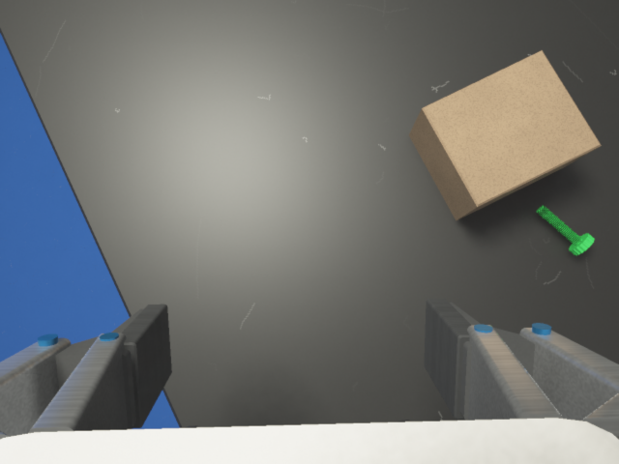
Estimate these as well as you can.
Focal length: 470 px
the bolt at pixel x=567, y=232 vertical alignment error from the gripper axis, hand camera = Up 0.7in.
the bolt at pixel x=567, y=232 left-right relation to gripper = Right.
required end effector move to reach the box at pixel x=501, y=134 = Right 3.7in, up 2.6in, forward 2.9in.
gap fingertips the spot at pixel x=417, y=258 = 4.4in.
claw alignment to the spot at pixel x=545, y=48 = Right 5.4in, up 4.4in.
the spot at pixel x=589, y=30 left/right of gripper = Right.
